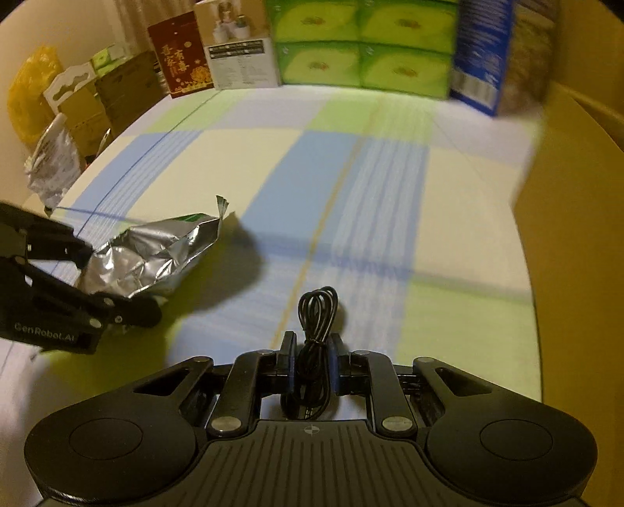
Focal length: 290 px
[request] Checking: how far is the white carton at pixel x=238, y=55 from my camera right now? Say it as you would aloud.
[reply] Thirty-seven centimetres
[request] The blue box at pixel x=488, y=55 nearer to the lens than the point at x=249, y=341? Yes or no?
[reply] No
[request] what is distance of the red pack at pixel x=178, y=62 to the camera
Say it as you would aloud.
[reply] Thirty-nine centimetres
[request] What's the z-distance of the point at x=83, y=215 from the camera? Say it as you would aloud.
[reply] Twenty-nine centimetres
